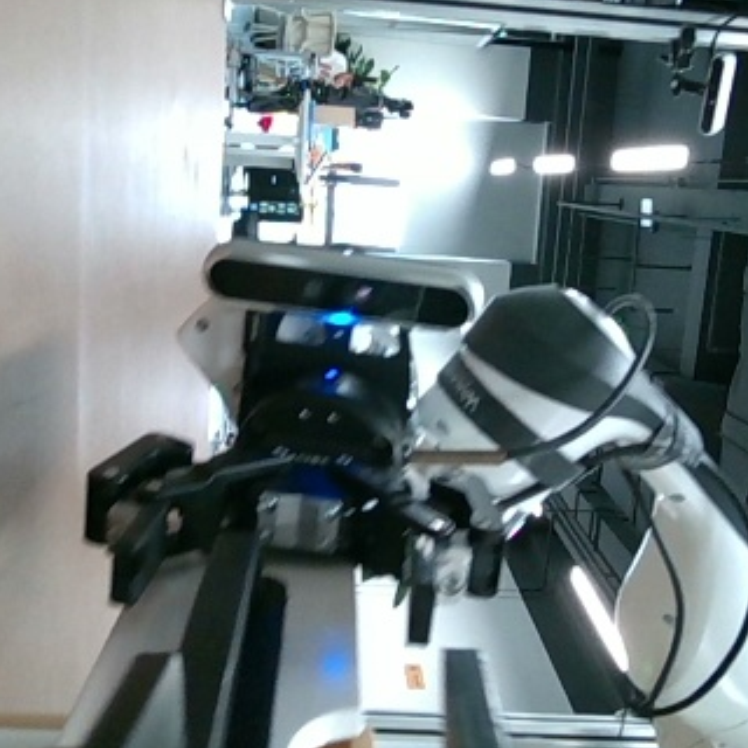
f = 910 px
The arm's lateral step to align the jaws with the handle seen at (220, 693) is 2.1 cm to the left.
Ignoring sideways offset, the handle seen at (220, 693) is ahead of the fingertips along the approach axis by 2.7 cm.
